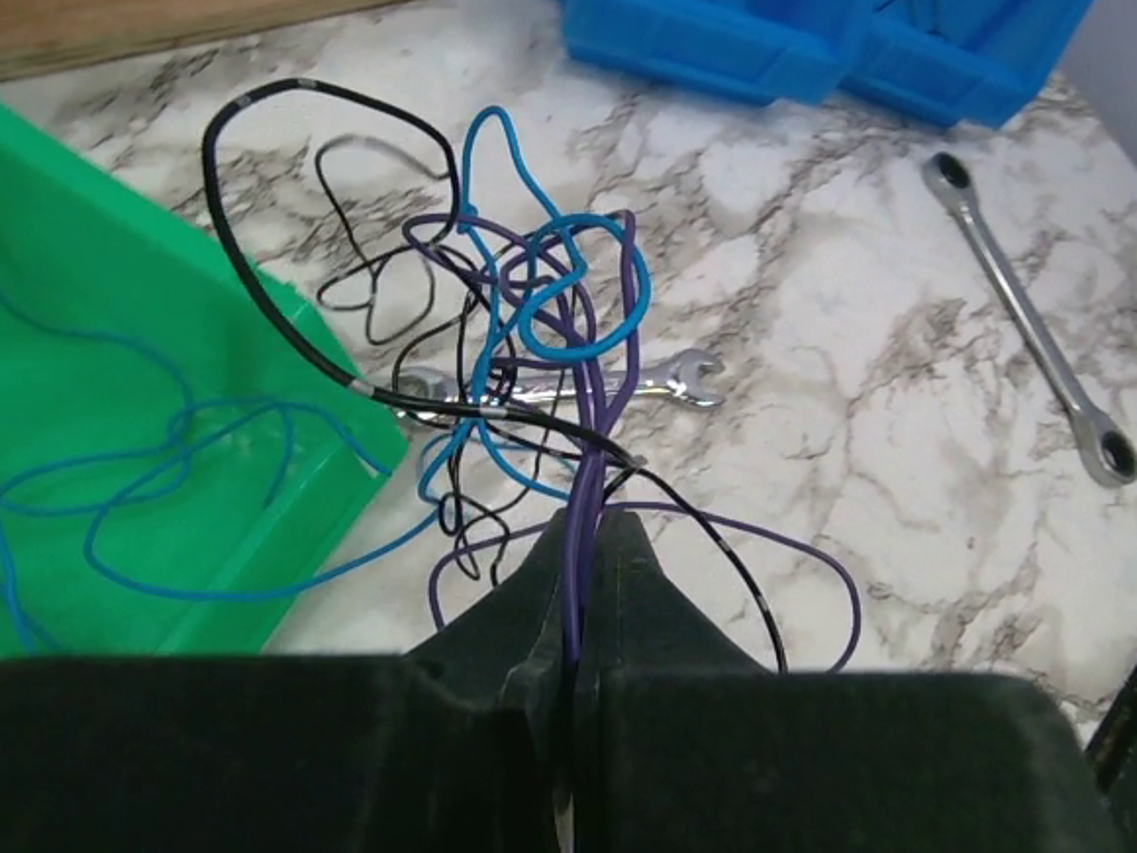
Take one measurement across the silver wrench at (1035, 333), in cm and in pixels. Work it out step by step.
Physical size ≈ 22.6 cm
Opposite edges: (931, 160), (1125, 483)
Size in the image = √((1125 - 931)² + (483 - 160)²) = 377 px
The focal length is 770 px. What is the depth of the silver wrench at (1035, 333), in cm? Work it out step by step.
Depth = focal length × physical size / size in the image = 770 × 22.6 / 377 = 46.2 cm
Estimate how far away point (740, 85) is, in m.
0.407
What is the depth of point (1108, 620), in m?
0.404
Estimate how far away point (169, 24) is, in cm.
29.9
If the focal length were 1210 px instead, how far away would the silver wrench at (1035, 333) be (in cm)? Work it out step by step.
Depth = focal length × physical size / size in the image = 1210 × 22.6 / 377 = 72.5 cm
